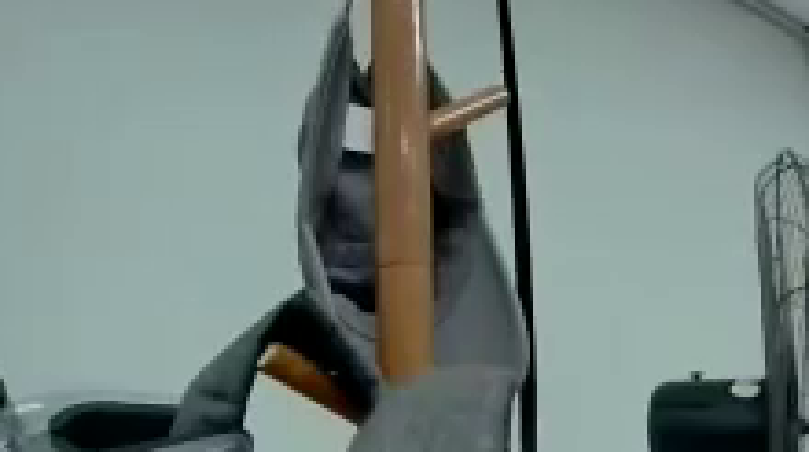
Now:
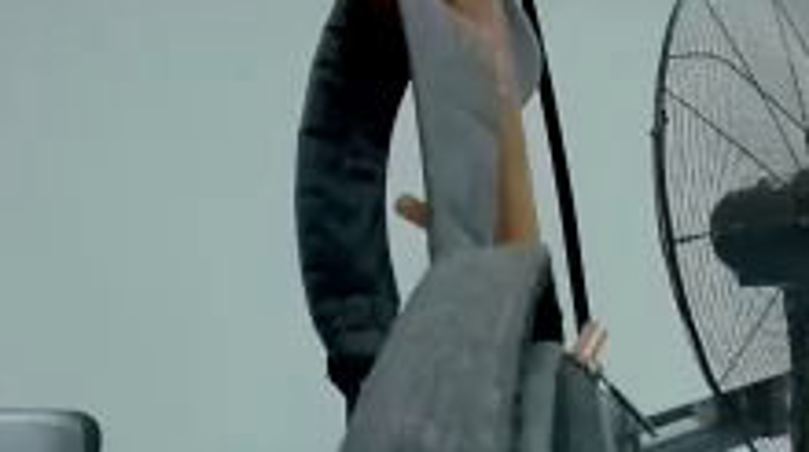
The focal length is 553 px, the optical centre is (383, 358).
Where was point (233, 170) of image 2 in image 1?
[192, 270]
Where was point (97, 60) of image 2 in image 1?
[67, 136]
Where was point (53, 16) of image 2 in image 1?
[28, 81]
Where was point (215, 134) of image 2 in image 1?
[178, 229]
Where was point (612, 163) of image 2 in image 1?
[575, 290]
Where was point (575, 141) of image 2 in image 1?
[541, 266]
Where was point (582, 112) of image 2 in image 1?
[553, 236]
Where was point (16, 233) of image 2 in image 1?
out of view
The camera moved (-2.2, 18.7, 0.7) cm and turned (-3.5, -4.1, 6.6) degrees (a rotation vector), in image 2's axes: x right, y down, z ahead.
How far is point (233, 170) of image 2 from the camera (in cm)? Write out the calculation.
Same point in image 1: (192, 270)
Lens distortion: too large to triangulate
Depth ≈ 111.5 cm
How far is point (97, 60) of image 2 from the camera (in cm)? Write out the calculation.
Same point in image 1: (67, 136)
Lens distortion: too large to triangulate
Depth ≈ 102.2 cm
